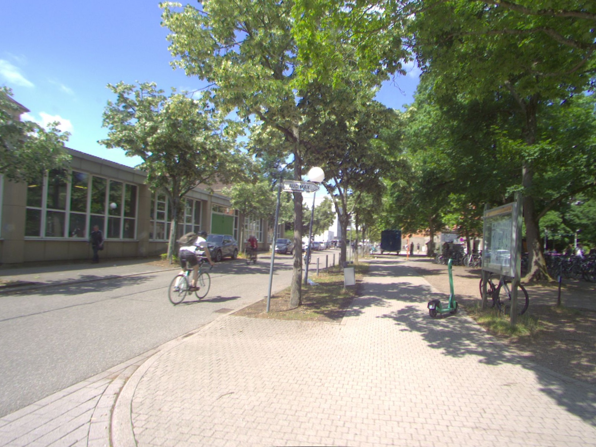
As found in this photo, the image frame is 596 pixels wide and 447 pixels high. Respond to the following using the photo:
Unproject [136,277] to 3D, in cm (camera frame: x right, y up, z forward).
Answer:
(-602, -194, 1386)

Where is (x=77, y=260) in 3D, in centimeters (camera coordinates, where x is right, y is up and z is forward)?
(-1019, -164, 1725)

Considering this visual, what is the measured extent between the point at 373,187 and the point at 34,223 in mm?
15738

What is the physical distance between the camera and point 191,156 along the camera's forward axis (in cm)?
1551

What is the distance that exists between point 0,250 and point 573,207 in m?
44.7

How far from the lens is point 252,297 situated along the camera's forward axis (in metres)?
10.2

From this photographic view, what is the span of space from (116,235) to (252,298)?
12860 mm

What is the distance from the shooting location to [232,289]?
11419mm

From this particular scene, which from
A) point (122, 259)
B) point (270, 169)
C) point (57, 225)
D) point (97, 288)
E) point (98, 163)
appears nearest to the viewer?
point (97, 288)

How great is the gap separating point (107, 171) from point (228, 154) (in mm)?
6120

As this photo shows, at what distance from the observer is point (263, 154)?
1751cm

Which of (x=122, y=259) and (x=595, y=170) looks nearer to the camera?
(x=595, y=170)

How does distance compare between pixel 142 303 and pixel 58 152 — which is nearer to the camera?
pixel 142 303

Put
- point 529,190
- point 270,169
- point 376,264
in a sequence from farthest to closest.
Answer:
point 270,169 → point 376,264 → point 529,190

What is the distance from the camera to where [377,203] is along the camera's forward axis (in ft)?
62.4

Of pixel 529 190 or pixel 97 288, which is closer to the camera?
pixel 97 288

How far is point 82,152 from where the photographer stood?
16805mm

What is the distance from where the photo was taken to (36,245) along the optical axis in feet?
50.0

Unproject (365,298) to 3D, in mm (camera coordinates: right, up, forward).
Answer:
(1814, -1933, 9674)

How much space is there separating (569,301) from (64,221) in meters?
19.3

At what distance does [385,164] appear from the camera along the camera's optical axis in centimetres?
1513

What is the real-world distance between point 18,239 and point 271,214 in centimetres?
2375

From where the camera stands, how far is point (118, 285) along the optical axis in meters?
11.3
